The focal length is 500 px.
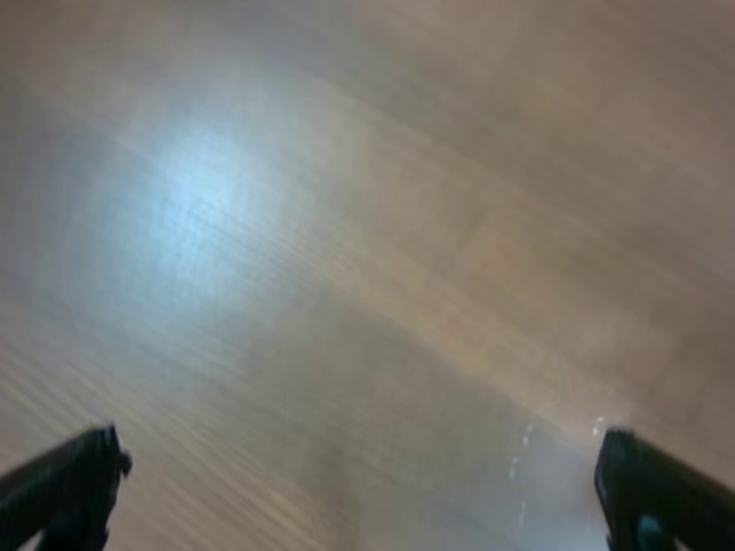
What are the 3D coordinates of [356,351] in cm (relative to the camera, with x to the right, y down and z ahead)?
(-0.8, 4.9, 32.0)

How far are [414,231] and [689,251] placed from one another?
0.20 meters

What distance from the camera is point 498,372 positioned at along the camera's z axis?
12.92 inches

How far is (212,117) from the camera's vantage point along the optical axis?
1.085ft

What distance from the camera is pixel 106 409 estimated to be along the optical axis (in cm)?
29.9

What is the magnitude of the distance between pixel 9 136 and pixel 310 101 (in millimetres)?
195

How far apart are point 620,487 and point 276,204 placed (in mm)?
275

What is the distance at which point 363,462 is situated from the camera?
0.31 meters

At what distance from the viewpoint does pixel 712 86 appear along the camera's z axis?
0.38 metres

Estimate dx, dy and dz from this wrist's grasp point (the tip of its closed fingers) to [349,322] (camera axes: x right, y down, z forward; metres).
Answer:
(-0.009, -0.004, 0.227)

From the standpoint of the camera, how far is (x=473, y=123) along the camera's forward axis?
0.35 m

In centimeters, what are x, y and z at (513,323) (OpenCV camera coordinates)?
(9.8, 3.2, 33.4)

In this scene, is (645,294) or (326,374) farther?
(645,294)

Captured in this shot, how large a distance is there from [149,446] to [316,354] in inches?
4.53

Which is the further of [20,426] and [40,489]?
[20,426]

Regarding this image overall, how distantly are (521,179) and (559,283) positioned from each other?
77 mm

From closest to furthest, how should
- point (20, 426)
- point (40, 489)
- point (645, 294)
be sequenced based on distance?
point (40, 489) → point (20, 426) → point (645, 294)

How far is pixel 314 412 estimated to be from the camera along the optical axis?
0.31m

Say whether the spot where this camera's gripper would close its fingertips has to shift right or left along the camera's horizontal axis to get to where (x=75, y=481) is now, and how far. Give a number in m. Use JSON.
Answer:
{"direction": "left", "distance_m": 0.046}

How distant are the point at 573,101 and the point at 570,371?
19.3cm

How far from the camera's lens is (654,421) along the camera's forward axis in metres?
0.34

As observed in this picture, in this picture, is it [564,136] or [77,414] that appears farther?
[564,136]

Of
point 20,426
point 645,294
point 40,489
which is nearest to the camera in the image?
point 40,489

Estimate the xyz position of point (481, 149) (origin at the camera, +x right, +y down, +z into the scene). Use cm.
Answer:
(8.0, -8.8, 34.9)

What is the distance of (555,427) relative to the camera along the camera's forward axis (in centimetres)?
32.7

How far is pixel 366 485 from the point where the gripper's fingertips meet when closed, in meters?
0.23

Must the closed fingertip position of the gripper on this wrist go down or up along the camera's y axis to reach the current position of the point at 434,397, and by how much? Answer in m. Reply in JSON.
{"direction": "down", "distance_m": 0.045}
